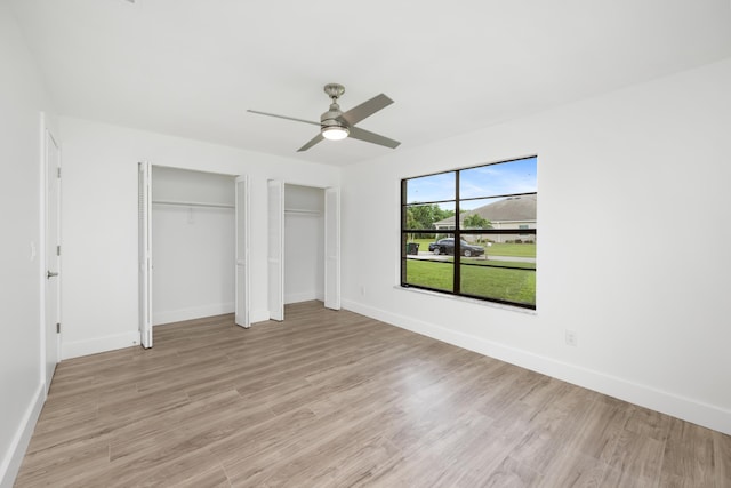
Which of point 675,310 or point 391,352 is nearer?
point 675,310

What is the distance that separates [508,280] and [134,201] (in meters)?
7.58

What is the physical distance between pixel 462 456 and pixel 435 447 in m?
0.16

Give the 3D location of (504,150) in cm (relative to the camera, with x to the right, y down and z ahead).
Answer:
(151, -102, 344)

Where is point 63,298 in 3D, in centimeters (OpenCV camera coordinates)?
(-323, 59, 338)

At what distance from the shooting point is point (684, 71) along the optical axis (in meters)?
2.36

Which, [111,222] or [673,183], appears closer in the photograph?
[673,183]

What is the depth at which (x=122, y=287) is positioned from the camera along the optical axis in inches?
147

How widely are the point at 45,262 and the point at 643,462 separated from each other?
14.4 feet

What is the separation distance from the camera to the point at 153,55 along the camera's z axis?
87.0 inches

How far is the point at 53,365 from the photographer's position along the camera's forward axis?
2920 mm

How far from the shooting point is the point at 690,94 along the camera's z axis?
2.34 meters

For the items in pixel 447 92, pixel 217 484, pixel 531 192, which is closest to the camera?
pixel 217 484

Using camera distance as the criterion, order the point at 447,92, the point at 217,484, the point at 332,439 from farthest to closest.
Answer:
1. the point at 447,92
2. the point at 332,439
3. the point at 217,484

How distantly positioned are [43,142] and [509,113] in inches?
159

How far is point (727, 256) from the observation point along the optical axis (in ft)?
7.23

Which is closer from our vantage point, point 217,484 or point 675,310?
point 217,484

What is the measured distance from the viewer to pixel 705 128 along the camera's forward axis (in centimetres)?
228

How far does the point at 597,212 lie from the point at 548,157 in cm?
69

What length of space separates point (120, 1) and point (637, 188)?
3725 mm

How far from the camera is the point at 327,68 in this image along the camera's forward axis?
233 centimetres

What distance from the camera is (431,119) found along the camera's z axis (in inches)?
133

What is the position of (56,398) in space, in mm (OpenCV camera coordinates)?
(-2499, 1247, 2562)
